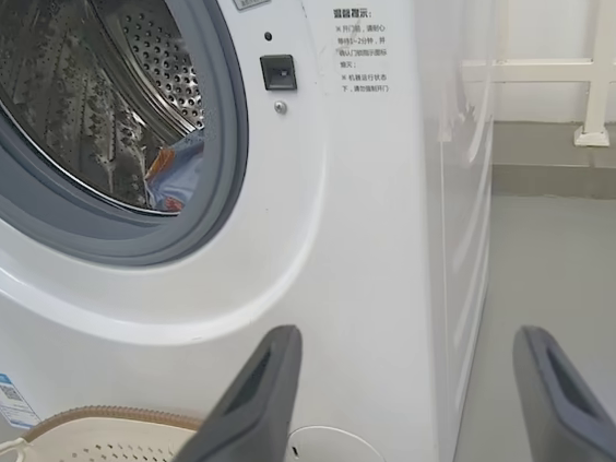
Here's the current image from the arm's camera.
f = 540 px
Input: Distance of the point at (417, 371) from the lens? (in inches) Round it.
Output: roughly 16 in
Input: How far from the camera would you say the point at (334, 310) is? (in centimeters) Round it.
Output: roughly 41 cm
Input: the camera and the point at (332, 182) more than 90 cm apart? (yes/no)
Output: no
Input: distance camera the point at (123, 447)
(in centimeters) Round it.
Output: roughly 58 cm
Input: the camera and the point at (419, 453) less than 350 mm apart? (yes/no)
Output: no
